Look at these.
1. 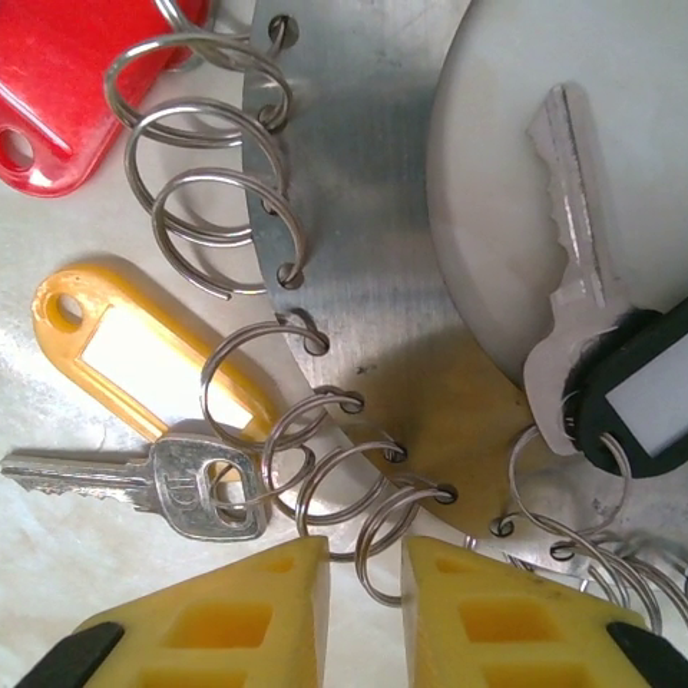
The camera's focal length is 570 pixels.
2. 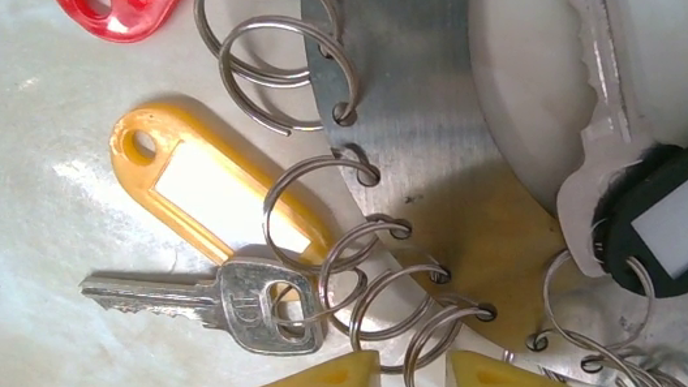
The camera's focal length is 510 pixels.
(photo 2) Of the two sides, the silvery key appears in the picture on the left.
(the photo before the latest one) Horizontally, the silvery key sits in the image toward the left.
